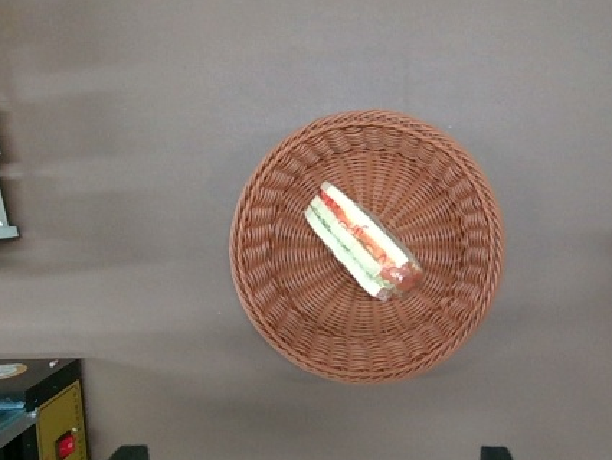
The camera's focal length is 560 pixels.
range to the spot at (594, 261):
60.0 cm
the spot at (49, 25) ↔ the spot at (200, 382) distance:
41.3 cm
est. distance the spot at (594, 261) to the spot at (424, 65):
28.8 cm
